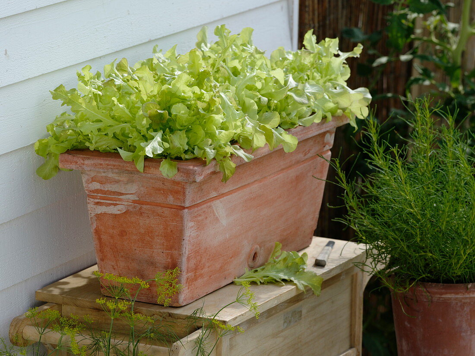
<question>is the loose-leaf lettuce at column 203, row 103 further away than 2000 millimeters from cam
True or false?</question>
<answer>false</answer>
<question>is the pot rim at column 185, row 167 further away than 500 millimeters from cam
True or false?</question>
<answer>true</answer>
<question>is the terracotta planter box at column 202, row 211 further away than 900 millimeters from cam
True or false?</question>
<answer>true</answer>
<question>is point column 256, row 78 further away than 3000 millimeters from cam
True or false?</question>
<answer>false</answer>
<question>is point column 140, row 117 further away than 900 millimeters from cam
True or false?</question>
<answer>true</answer>
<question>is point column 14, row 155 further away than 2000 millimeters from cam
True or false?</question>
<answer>false</answer>
